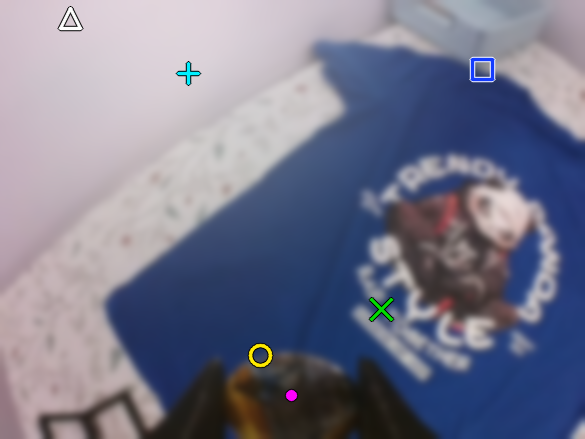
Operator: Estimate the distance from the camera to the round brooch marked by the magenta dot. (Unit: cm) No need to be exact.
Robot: 8 cm
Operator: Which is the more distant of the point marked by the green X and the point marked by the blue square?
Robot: the point marked by the blue square
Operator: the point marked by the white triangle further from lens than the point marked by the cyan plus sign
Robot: nope
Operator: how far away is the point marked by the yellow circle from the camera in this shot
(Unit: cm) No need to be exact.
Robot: 27 cm
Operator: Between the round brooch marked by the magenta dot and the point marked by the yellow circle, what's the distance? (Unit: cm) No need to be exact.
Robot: 20 cm
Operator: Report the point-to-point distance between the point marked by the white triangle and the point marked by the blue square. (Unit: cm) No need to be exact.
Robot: 57 cm
